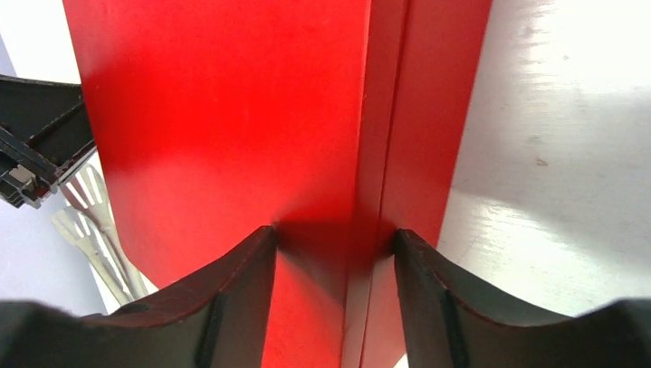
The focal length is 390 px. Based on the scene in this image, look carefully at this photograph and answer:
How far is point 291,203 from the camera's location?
0.127m

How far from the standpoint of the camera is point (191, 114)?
0.151 metres

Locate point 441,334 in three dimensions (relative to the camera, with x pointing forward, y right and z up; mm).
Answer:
(61, 18, -24)

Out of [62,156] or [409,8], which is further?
[62,156]

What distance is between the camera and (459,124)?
14.8cm

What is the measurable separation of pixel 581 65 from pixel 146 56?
0.160 metres

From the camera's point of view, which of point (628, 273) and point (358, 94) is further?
point (628, 273)

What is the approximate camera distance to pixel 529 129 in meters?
0.138

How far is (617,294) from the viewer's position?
13.5cm

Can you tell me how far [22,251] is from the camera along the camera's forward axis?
64.1cm

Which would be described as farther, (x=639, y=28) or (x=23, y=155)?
(x=23, y=155)

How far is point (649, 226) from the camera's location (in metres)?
0.122

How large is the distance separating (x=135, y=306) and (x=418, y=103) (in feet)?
0.293

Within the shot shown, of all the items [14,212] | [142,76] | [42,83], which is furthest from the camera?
[14,212]

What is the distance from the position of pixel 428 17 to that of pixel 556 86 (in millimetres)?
56

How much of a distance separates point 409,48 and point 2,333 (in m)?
0.096

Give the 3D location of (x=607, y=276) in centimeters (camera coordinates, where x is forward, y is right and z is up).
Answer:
(13.5, 10.1, -3.3)

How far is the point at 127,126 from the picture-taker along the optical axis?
200mm

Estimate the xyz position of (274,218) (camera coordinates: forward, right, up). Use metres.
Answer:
(0.136, -0.017, -0.012)

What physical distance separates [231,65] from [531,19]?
0.324ft

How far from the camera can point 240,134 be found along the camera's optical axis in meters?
0.133

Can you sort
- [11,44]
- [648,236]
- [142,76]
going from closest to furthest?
[648,236]
[142,76]
[11,44]

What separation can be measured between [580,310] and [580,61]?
0.305ft
